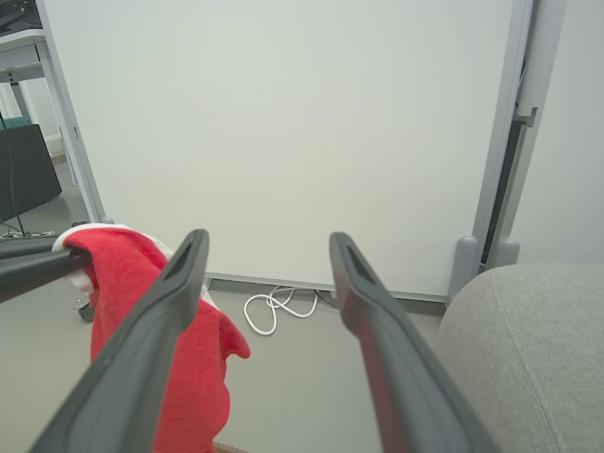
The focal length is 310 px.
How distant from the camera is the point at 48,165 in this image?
179.9cm

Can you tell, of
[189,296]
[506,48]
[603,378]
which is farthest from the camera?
[506,48]

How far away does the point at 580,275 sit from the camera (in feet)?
1.21

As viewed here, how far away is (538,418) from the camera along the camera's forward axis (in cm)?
24.0

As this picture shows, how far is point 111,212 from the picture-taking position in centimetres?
85.8

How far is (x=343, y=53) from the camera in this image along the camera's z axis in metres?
0.58

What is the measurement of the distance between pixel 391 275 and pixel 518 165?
0.35 m

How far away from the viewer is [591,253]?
2.152 ft

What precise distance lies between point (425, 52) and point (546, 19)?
0.19m

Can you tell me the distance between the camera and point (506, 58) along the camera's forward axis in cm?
53.9

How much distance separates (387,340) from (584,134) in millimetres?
712

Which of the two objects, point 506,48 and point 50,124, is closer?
point 506,48

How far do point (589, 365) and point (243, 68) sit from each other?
0.67m

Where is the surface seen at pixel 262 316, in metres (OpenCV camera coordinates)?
(-0.108, 0.244, 0.821)

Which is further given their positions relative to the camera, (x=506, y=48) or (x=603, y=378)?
(x=506, y=48)

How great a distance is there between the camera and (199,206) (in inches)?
31.06

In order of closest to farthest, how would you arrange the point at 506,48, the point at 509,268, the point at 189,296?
the point at 189,296, the point at 509,268, the point at 506,48

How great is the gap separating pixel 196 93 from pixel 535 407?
0.73 meters

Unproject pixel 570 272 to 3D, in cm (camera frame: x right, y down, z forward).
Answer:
(31.5, 5.4, 38.0)

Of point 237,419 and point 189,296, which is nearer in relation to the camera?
point 189,296

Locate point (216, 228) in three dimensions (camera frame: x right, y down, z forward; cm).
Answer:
(-23.2, 0.6, 80.5)

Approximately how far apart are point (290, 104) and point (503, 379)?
0.56 metres

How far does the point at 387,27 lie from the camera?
0.55 meters
